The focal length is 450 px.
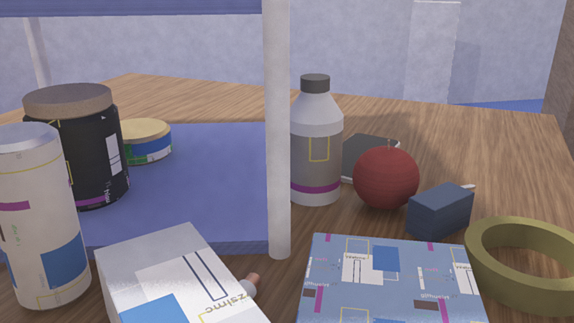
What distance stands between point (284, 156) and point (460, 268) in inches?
6.13

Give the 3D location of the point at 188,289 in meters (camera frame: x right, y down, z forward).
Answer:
(-0.060, 0.078, 0.274)

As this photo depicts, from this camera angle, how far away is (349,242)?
366mm

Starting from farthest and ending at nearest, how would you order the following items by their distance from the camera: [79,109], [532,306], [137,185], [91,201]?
[137,185] > [91,201] > [79,109] > [532,306]

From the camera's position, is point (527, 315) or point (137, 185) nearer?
point (527, 315)

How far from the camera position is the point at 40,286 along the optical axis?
1.066 feet

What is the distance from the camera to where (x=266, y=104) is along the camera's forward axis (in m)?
0.34

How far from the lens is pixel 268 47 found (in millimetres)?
321

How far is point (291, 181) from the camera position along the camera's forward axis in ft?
1.57

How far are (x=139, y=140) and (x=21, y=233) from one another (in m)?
0.23

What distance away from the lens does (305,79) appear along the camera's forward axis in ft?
1.45

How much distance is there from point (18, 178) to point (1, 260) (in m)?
0.15

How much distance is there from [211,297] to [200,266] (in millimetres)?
32

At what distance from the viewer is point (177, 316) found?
253 millimetres

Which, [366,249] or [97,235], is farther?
[97,235]

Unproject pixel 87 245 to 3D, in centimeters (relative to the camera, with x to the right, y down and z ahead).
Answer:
(-17.3, 7.3, 39.2)

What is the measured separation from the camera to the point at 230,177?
0.51 metres
